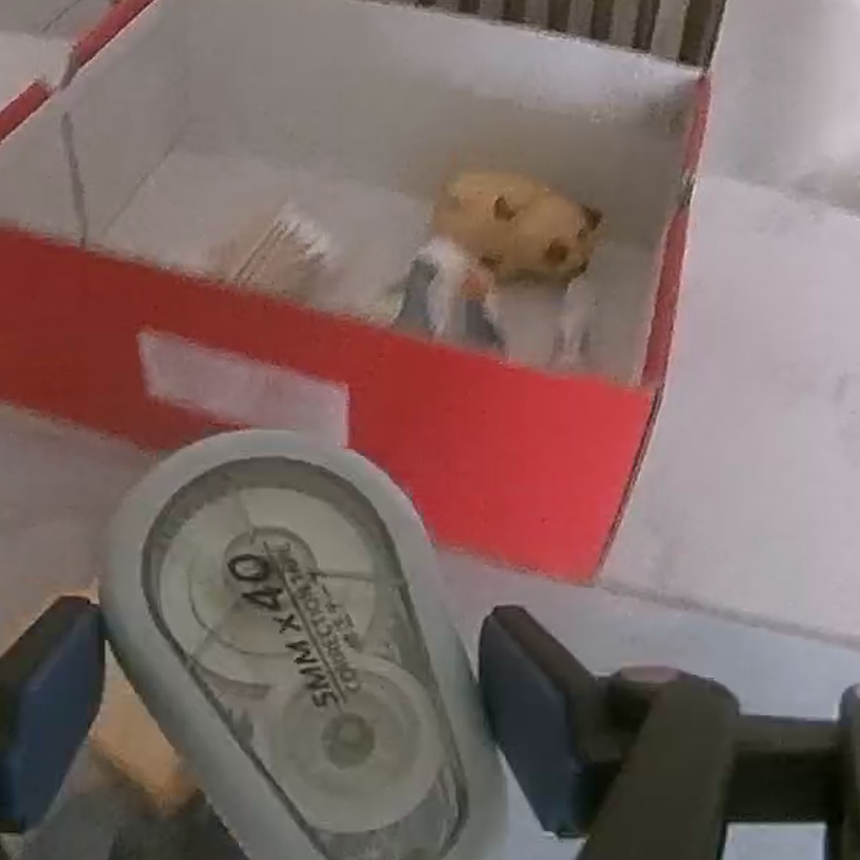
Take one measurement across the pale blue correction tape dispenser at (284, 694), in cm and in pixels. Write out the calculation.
Physical size ≈ 4.0 cm
Opposite edges: (162, 732), (459, 640)
Size in the image = sqrt((459 - 162)^2 + (732 - 640)^2) = 311 px
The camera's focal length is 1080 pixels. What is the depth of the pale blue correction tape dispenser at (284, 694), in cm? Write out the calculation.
Depth = focal length * physical size / size in the image = 1080 * 4.0 / 311 = 13.9 cm
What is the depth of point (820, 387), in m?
0.454
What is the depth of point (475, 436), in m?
0.349
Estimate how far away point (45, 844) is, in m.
0.319
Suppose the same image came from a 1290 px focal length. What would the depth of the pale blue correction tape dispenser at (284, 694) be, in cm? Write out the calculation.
Depth = focal length * physical size / size in the image = 1290 * 4.0 / 311 = 16.6 cm
